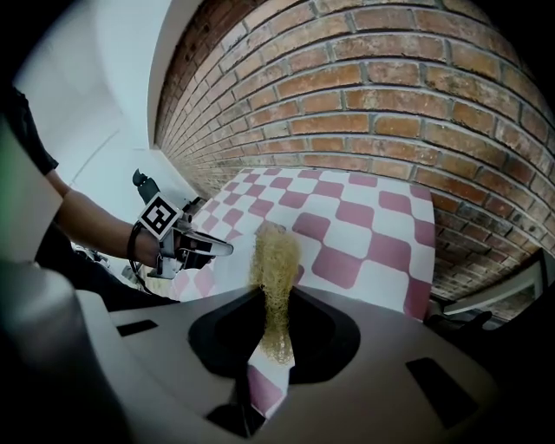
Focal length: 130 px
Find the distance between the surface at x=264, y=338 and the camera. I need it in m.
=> 0.096 m
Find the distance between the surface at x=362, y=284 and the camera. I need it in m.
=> 0.187 m
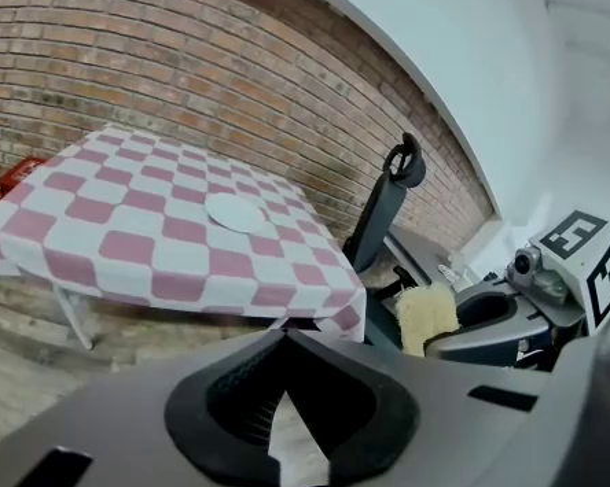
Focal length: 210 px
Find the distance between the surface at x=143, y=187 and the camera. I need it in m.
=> 0.365 m
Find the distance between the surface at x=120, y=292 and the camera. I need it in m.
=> 0.254 m
